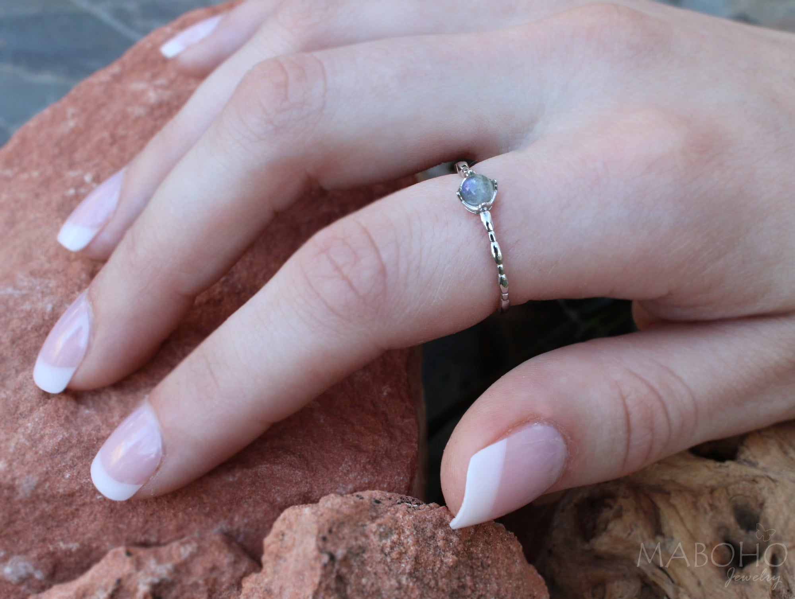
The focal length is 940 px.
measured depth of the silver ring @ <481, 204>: 11cm
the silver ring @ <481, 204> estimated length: 2cm
